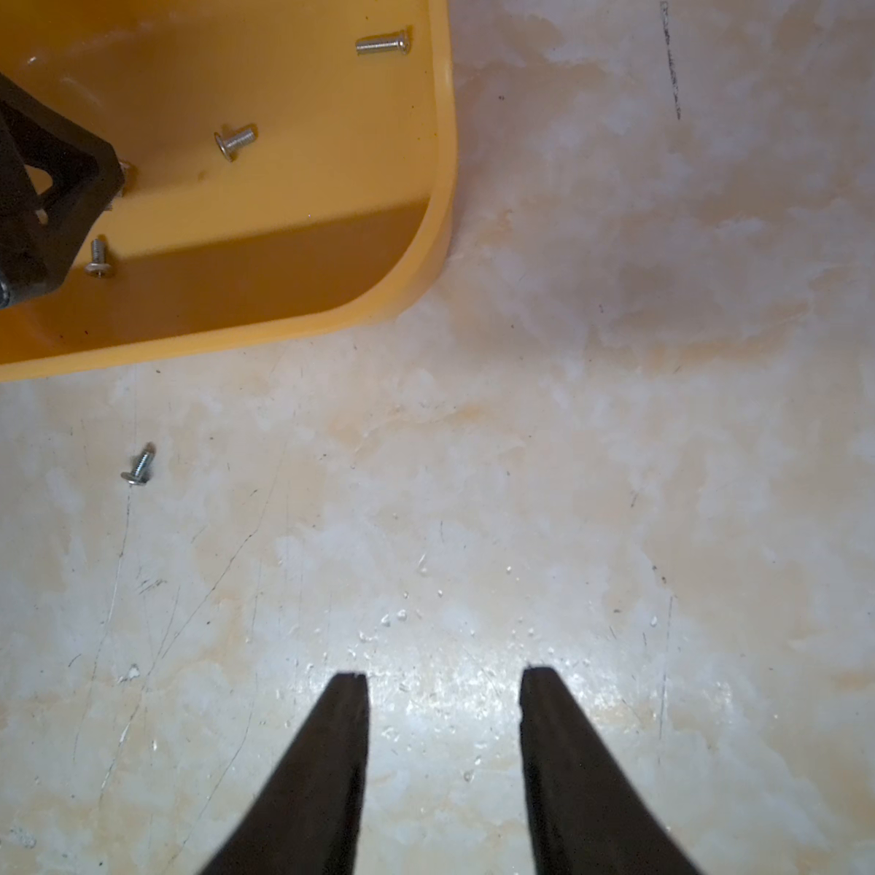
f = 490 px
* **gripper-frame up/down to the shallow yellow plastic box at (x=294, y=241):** Up: 61mm
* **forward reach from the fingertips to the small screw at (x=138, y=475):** 144mm
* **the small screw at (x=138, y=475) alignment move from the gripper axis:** Left: 149mm, then down: 39mm
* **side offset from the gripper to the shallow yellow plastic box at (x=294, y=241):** Left: 65mm
